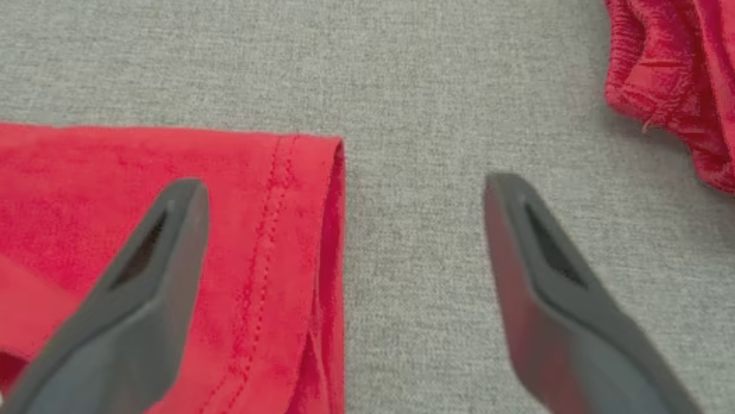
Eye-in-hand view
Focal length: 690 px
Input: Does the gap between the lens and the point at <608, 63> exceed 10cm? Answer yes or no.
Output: Yes
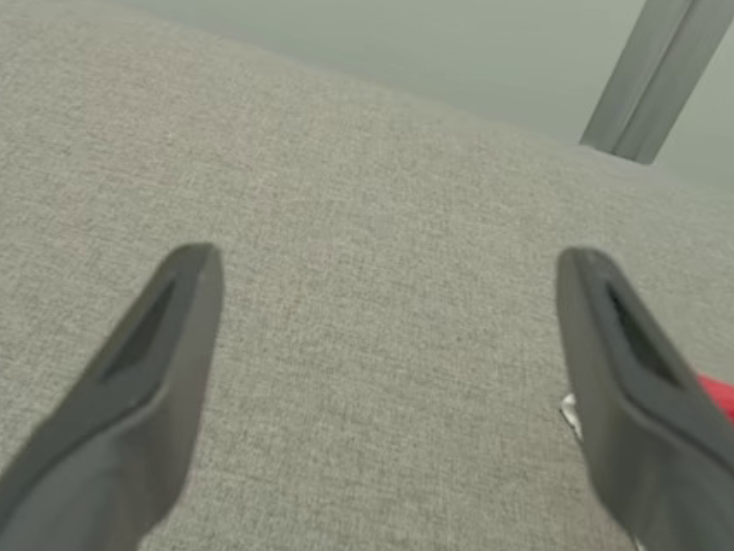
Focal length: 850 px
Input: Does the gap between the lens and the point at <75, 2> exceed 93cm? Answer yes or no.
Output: No
